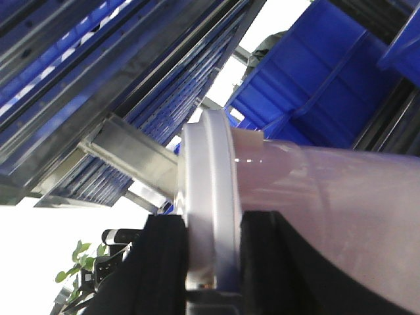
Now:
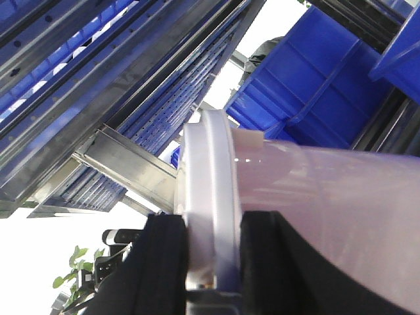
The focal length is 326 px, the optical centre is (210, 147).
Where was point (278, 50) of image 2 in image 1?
[284, 41]
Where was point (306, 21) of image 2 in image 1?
[312, 12]
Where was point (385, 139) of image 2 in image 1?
[390, 132]
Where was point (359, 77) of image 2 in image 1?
[365, 69]
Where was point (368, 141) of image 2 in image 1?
[373, 134]
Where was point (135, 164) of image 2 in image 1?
[142, 153]
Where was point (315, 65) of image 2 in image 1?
[322, 56]
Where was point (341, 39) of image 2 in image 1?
[348, 30]
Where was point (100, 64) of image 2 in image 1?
[108, 51]
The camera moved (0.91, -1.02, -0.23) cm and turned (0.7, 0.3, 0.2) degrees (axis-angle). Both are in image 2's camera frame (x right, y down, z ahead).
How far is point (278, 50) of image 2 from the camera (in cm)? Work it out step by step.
Match in image 1: (284, 41)
Lens distortion: small
With the camera's turn undone = (284, 41) rotated by (-0.7, -0.3, -0.2) degrees = (282, 45)
Shift in y = 45 - 50 = -5 px, too small to triangulate
Estimated depth ≈ 81.3 cm
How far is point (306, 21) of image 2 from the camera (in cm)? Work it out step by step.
Match in image 1: (312, 12)
Lens distortion: small
With the camera's turn undone = (312, 12) rotated by (-0.7, -0.3, -0.2) degrees = (309, 17)
Shift in y = 17 - 21 = -4 px, too small to triangulate
Estimated depth ≈ 82.8 cm
